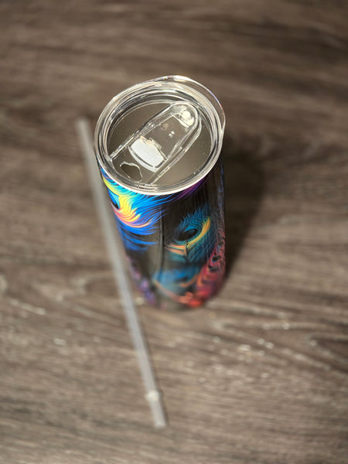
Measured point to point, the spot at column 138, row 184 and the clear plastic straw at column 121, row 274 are 6.1 inches apart.
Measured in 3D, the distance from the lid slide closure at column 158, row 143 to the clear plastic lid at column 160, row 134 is 0.2 inches.
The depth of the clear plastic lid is 16.2 inches.
